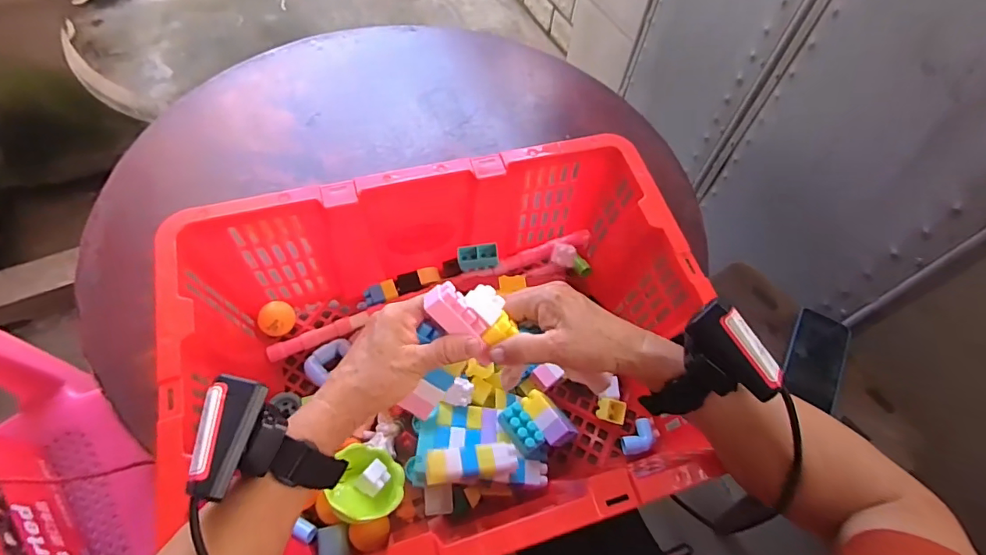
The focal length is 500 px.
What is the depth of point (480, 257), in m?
0.59
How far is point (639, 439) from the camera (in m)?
0.54
